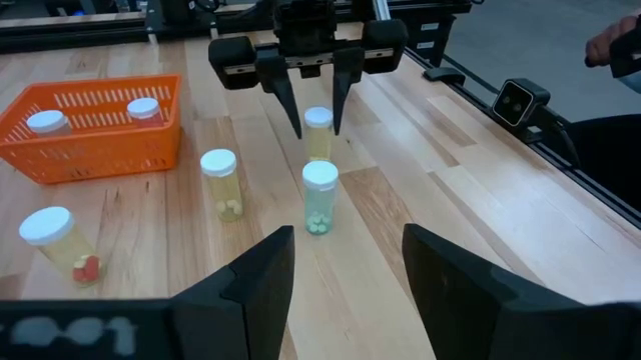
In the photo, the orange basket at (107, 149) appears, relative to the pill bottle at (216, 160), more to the left.
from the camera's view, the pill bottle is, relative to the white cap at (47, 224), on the right.
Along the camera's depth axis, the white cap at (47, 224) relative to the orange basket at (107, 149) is closer.
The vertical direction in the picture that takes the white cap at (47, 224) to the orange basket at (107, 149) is up.
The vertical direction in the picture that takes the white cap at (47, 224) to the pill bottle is up.
